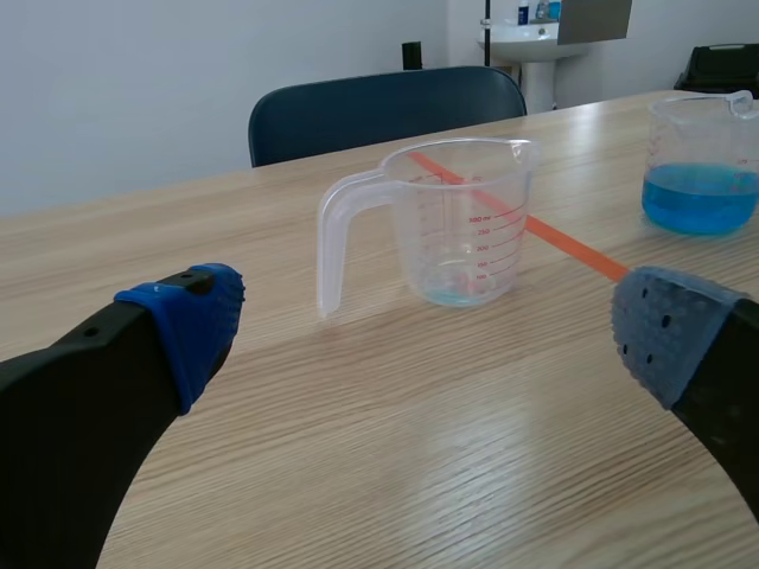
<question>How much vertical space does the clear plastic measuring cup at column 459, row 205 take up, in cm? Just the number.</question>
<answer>8.7</answer>
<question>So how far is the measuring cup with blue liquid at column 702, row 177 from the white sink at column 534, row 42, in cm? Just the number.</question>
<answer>212.4</answer>
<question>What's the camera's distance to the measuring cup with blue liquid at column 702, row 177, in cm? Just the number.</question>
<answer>32.3</answer>
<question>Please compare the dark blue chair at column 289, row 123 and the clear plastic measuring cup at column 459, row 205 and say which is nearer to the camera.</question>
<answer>clear plastic measuring cup</answer>
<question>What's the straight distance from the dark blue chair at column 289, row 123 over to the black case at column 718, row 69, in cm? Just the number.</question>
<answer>227.6</answer>
